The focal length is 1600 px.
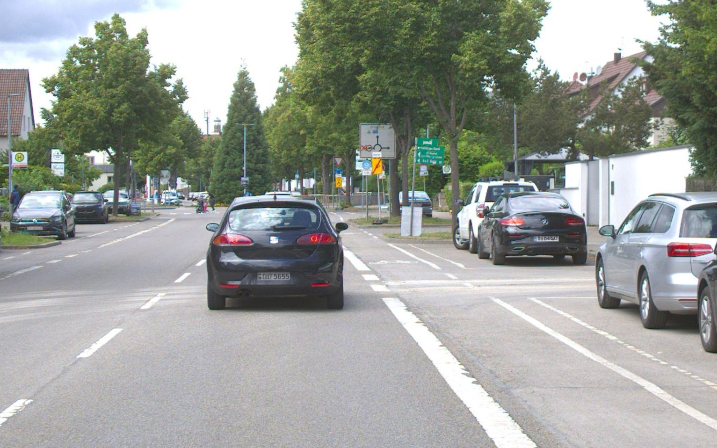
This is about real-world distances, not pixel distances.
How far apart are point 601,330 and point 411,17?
2803 cm

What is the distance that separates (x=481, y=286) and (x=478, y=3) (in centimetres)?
2284

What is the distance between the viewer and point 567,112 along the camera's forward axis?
61714mm

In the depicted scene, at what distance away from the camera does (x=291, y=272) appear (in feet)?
62.7

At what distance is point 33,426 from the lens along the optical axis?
34.0 ft

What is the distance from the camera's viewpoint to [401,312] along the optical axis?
19850 millimetres

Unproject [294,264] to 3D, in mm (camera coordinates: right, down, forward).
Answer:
(-760, 480, 19138)

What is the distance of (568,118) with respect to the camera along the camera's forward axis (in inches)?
2443

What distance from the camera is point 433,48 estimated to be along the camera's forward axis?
4457 cm

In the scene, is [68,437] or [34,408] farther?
[34,408]

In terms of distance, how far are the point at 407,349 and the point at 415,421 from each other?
4.74m

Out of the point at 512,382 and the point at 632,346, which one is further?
the point at 632,346

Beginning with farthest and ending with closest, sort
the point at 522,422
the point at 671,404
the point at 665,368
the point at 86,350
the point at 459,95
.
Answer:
1. the point at 459,95
2. the point at 86,350
3. the point at 665,368
4. the point at 671,404
5. the point at 522,422

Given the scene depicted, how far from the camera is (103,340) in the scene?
1626 cm

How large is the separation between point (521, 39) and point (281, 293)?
26350mm

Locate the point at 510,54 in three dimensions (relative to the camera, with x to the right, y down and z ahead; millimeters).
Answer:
(4207, -4641, 44222)

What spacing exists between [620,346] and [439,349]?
6.04ft

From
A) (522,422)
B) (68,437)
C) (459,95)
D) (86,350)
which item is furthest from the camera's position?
(459,95)

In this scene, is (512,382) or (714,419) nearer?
(714,419)

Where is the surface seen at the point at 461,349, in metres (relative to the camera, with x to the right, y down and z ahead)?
(0.99, 1.20, 15.46)

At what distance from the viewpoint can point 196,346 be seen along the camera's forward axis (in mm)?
15766

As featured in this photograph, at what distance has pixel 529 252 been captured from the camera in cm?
3035

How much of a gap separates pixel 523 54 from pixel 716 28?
10.7 metres
